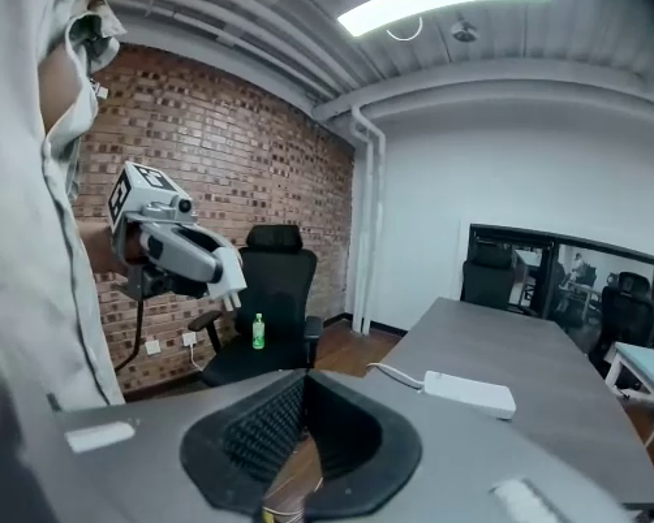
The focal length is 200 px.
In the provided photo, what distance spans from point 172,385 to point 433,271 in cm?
242.2

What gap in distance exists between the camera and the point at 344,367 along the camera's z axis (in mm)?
1544

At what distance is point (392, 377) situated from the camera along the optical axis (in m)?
0.434

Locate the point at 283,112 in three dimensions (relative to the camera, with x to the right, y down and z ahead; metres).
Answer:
(-0.347, -1.302, 1.470)

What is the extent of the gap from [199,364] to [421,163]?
105.84 inches

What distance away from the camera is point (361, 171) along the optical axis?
2319 millimetres

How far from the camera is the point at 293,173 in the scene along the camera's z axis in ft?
5.414

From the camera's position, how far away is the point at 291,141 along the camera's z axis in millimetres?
1582

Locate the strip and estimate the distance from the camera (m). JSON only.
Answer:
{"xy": [469, 393], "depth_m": 0.330}

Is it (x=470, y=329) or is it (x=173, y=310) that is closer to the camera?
(x=470, y=329)

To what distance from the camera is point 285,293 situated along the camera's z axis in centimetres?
108.2

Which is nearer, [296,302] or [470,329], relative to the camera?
[470,329]

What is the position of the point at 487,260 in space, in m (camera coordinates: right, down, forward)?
(1.393, -0.025, 1.479)

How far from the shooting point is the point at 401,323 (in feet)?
6.802

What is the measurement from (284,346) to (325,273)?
119.0cm

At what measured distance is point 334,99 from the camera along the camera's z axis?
1.589 meters

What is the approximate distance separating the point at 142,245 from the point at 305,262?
97.4cm

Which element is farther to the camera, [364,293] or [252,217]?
[364,293]
